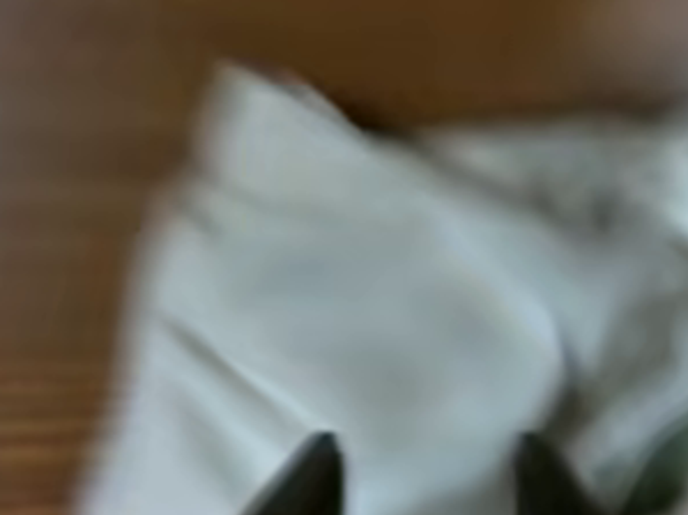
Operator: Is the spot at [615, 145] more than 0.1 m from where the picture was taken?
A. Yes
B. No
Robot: A
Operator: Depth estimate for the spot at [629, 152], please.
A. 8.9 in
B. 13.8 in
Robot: A
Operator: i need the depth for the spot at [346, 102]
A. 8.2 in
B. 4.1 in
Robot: A
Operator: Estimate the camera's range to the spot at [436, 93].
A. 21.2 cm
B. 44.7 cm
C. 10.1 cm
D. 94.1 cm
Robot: A
